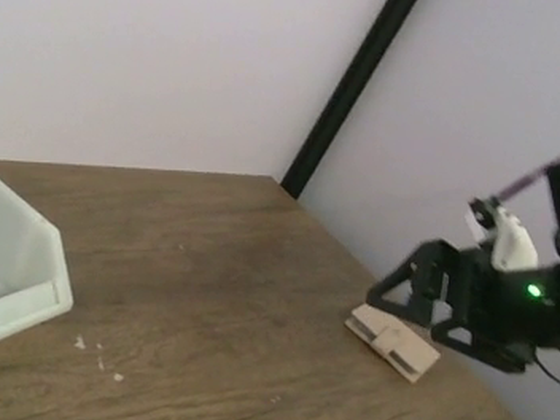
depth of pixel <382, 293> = 531 mm
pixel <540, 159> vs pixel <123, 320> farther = Pixel <540, 159>
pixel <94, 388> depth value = 476 mm
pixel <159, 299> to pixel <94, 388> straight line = 153 mm
